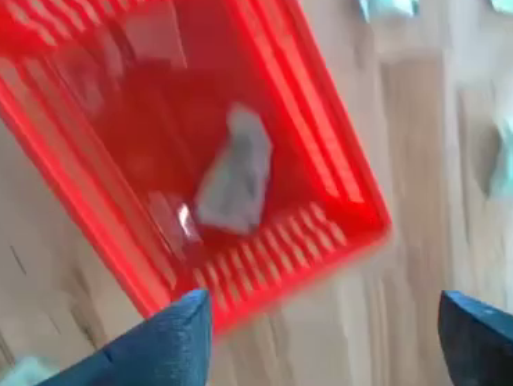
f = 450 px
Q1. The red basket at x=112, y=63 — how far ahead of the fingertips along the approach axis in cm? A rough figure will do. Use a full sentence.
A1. Ignoring sideways offset, the red basket at x=112, y=63 is ahead of the fingertips along the approach axis by 13 centimetres.

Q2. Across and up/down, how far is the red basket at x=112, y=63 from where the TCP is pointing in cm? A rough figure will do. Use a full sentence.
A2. In the wrist camera view, aligning the jaws with the red basket at x=112, y=63 takes a move of 9 centimetres left and 6 centimetres up.

